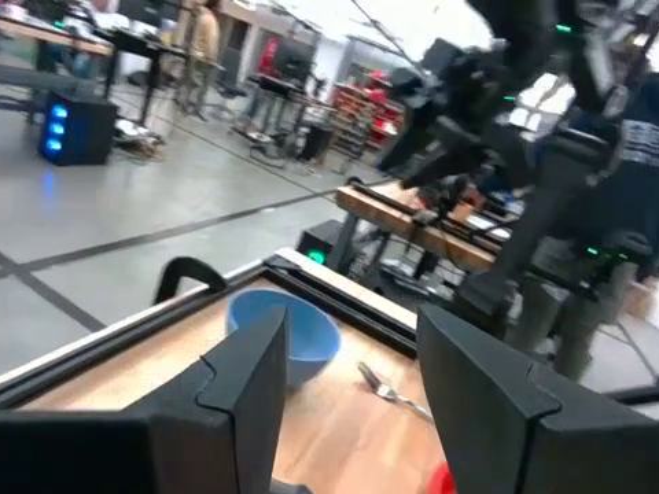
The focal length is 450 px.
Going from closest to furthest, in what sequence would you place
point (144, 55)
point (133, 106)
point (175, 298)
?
point (175, 298) → point (144, 55) → point (133, 106)

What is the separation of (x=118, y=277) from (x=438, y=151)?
2.093 m

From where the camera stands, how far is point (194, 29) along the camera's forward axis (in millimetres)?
4339

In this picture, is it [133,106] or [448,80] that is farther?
[133,106]

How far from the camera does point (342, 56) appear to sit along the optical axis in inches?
207.25

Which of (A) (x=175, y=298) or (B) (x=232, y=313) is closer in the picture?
(B) (x=232, y=313)

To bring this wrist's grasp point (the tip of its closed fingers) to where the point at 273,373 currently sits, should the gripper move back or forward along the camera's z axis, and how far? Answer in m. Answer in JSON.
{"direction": "back", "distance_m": 0.021}

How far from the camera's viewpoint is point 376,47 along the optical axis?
518.8 cm

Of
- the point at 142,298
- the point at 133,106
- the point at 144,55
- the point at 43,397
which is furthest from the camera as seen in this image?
the point at 133,106

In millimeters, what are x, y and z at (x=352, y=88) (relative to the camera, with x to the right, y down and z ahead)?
(266, -1887, 5306)

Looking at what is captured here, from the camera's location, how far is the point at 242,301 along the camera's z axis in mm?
569

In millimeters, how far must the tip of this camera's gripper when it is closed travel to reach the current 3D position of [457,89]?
392

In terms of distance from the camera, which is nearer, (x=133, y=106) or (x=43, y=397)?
(x=43, y=397)

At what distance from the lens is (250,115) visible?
5.689m

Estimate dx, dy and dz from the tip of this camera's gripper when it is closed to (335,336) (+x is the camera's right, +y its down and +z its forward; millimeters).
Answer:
(0, 95, 460)

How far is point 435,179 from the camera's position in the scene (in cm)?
45.7

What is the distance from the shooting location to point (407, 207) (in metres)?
1.842

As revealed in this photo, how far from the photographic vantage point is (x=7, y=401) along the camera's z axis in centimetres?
37.7

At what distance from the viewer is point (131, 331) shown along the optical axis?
0.519m

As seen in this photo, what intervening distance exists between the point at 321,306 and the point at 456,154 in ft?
1.379

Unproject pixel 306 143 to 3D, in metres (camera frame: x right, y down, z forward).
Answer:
(-0.290, -1.308, 5.622)

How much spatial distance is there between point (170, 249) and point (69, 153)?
4.313ft

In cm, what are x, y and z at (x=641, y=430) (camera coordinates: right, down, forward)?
(3.1, 1.8, 4.4)

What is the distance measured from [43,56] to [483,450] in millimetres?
4077

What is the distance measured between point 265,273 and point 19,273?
1.675 m

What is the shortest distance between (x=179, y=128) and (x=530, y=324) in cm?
471.7

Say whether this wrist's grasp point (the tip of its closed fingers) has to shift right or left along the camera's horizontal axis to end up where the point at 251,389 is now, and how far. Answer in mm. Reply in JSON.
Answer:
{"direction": "left", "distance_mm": 20}
